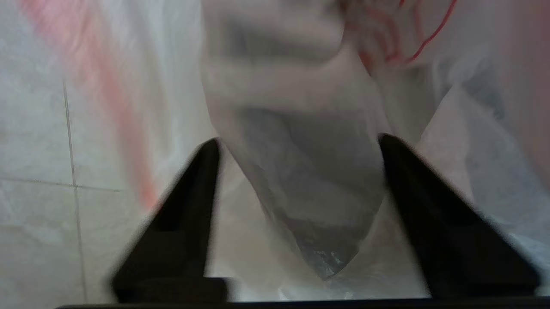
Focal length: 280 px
farther from lens, pixel (88, 228) or pixel (74, 59)	pixel (88, 228)
pixel (48, 108) observed depth	330 mm
d(pixel (48, 108), pixel (41, 140))	45 mm
distance pixel (74, 59) to pixel (47, 220)	232 mm
more remote of pixel (42, 284) and pixel (57, 146)	pixel (42, 284)
pixel (41, 140) depth (from camera)	343 mm
depth reading for pixel (47, 220)	387 mm
Distance (pixel (42, 284), pixel (88, 228))	136 mm
